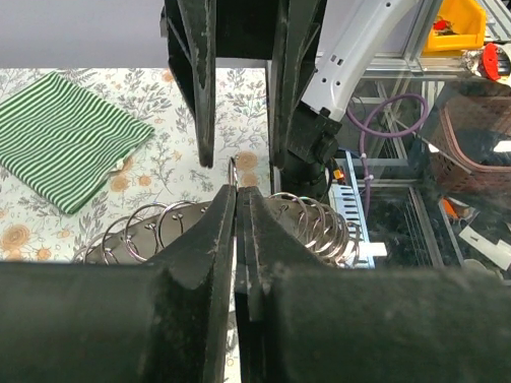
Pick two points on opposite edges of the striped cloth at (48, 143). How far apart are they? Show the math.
Physical size ≈ 19.7 cm
Opposite edges: (21, 179), (89, 92)
Size in the image = √((89 − 21)² + (179 − 92)²) = 110 px
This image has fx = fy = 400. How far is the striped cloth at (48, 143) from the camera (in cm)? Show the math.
Distance = focal length × physical size ÷ size in the image = 400 × 19.7 ÷ 110 = 71.6 cm
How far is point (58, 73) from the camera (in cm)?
75.7
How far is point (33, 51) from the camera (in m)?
0.830
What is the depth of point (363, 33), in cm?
48.7
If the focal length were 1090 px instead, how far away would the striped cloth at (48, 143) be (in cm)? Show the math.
Distance = focal length × physical size ÷ size in the image = 1090 × 19.7 ÷ 110 = 195.2 cm
